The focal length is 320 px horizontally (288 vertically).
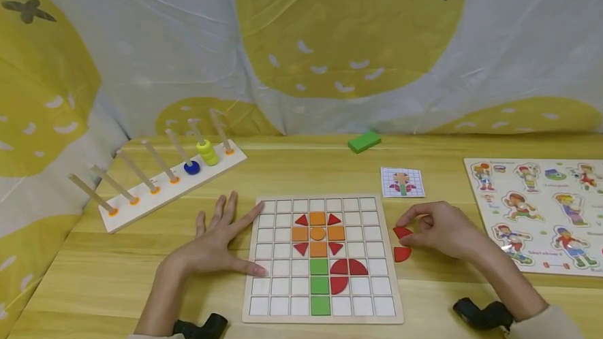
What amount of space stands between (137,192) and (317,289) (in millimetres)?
384

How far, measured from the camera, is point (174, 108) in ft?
2.079

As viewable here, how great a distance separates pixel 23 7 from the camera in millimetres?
452

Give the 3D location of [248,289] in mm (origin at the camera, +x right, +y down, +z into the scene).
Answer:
(-79, 199, 497)

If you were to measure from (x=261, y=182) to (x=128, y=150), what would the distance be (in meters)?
0.298

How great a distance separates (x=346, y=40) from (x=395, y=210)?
0.325 meters

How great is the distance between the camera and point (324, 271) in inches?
19.72

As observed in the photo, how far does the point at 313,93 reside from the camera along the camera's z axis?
1.924 ft

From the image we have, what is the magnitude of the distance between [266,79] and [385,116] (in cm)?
24.5

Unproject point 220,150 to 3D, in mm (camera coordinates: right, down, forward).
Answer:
(-168, -44, 661)

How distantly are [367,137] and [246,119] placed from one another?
25.0cm

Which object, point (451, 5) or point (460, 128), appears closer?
point (451, 5)

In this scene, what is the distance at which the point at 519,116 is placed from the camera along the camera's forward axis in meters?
0.570

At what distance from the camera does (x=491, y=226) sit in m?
0.526

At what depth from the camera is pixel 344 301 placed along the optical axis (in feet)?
1.559

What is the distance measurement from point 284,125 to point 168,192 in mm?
273

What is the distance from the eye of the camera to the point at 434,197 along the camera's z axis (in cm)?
57.4

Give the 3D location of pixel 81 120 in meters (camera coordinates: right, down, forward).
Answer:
(-0.423, -0.105, 0.600)

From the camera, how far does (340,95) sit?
59.5cm

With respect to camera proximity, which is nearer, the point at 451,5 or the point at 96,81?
the point at 451,5
